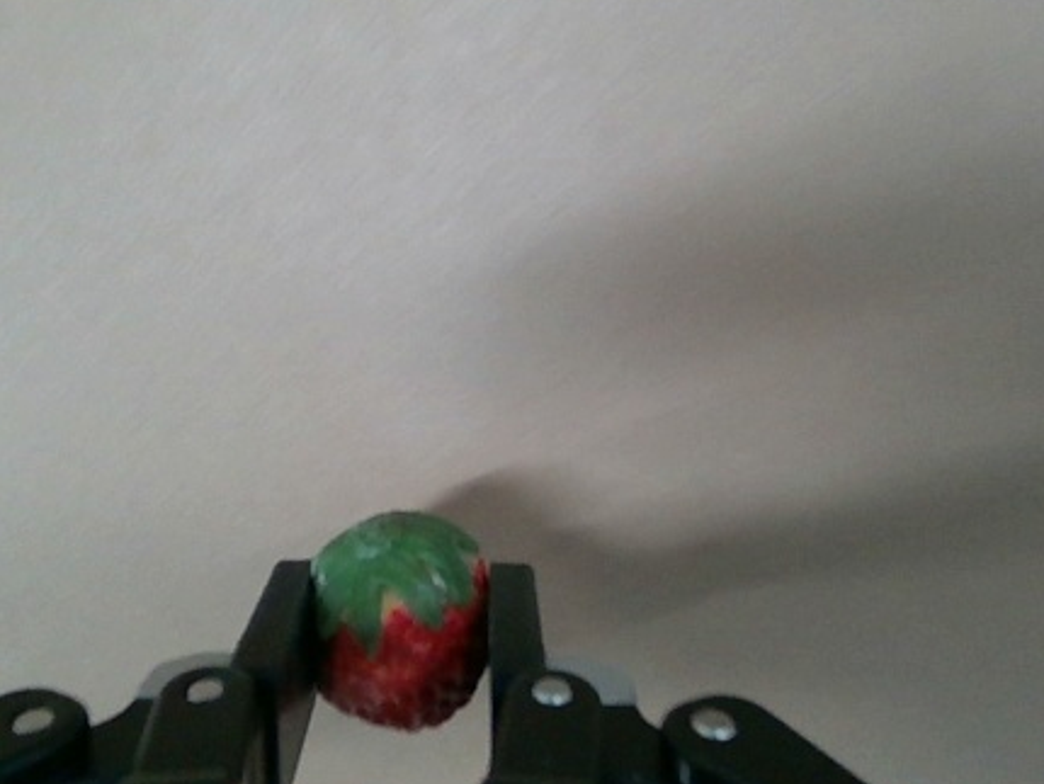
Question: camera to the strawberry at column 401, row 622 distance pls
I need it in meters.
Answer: 0.138

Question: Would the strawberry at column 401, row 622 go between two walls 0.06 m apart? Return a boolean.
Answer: True

